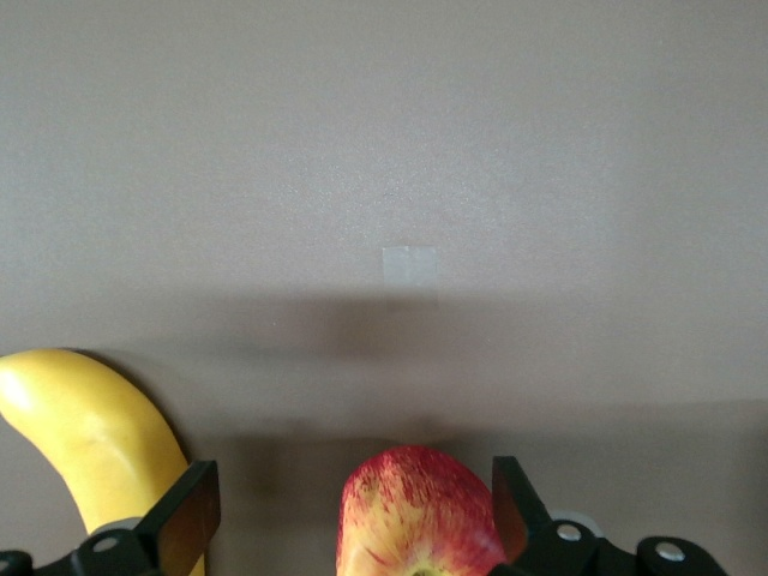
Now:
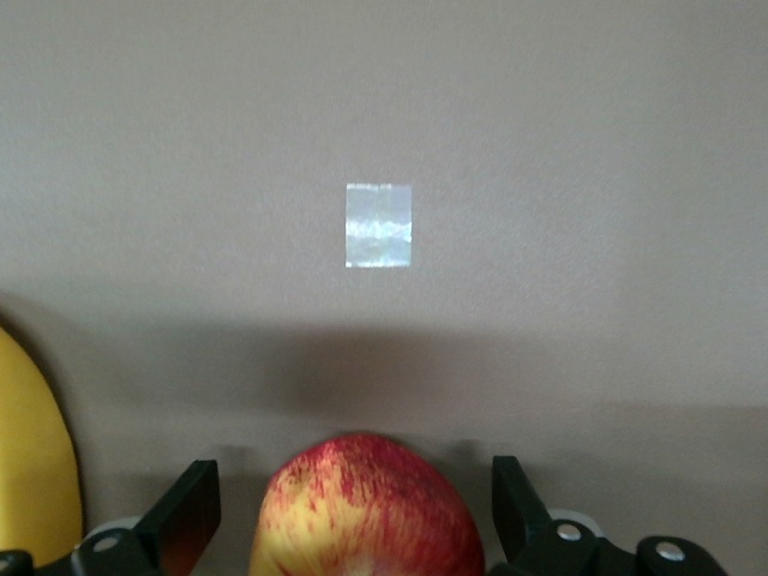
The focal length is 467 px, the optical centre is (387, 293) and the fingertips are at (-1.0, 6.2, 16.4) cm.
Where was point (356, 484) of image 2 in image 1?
[414, 490]
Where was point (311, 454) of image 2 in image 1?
[374, 464]
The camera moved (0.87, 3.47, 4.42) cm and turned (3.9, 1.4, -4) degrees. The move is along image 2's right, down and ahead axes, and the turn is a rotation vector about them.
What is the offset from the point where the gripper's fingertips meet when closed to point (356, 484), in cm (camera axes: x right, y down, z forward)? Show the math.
In image 1: (414, 490)
Lens distortion: small
Without the rotation = (414, 490) rotated by (-3.9, -1.4, 4) degrees = (388, 529)
Shift in y = 529 - 484 = 45 px
Pixels from centre = 529 - 293 = 236 px
Depth = (focal length * move down - pixels from centre * move ahead) / shift = (467 * 3.47 - 236 * 4.42) / 45 = (1620.49 - 1043.12) / 45 = 577.37 / 45 = 12.8 cm
Right of the camera = (x - centre x) * depth / focal length = (356 - 387) * 12.8 / 467 = -0.8 cm
Down from the camera = (y - centre y) * depth / focal length = (484 - 293) * 12.8 / 467 = 5.2 cm
Offset = (right, down, depth) - fingertips = (-0.8, 5.2, 12.8) - (-1.0, 6.2, 16.4) = (0.2, -1.0, -3.6) cm
Is that point where the fingertips would close? maybe
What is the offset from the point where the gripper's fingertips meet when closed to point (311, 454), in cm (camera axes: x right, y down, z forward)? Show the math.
In image 1: (374, 464)
Lens distortion: small
Without the rotation = (374, 464) rotated by (-3.9, -1.4, 4) degrees = (349, 499)
Shift in y = 499 - 454 = 45 px
Pixels from centre = 499 - 293 = 206 px
Depth = (focal length * move down - pixels from centre * move ahead) / shift = (467 * 3.47 - 206 * 4.42) / 45 = (1620.49 - 910.52) / 45 = 709.97 / 45 = 15.8 cm
Right of the camera = (x - centre x) * depth / focal length = (311 - 387) * 15.8 / 467 = -2.6 cm
Down from the camera = (y - centre y) * depth / focal length = (454 - 293) * 15.8 / 467 = 5.4 cm
Offset = (right, down, depth) - fingertips = (-2.6, 5.4, 15.8) - (-1.0, 6.2, 16.4) = (-1.6, -0.8, -0.6) cm
Is that point where the fingertips would close? yes
